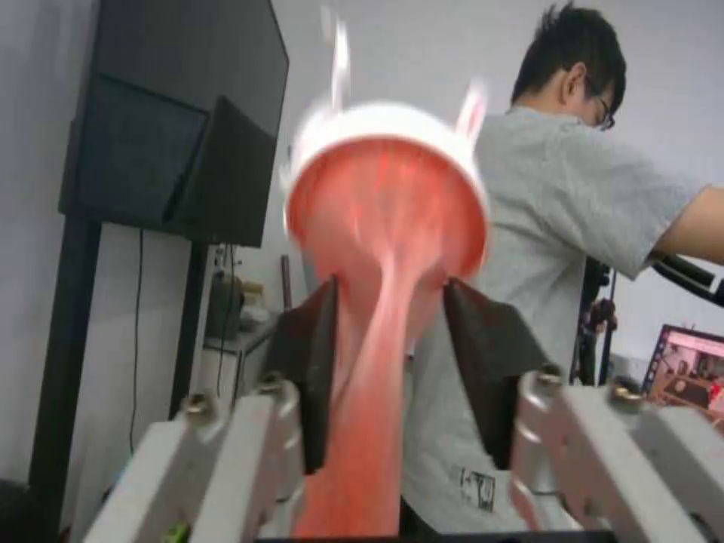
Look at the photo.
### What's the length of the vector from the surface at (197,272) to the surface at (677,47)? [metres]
3.11 metres

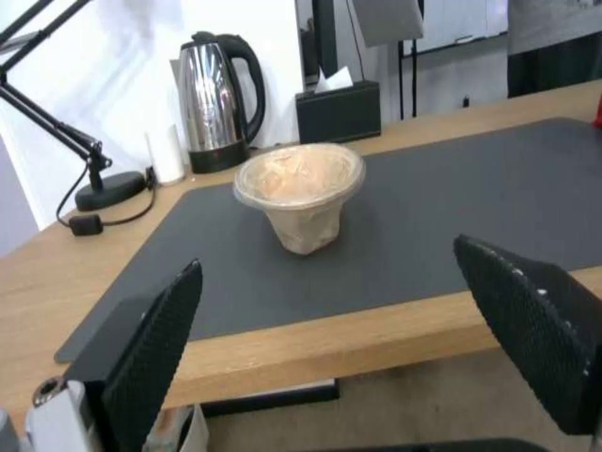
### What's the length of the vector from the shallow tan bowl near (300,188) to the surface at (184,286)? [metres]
0.34 metres

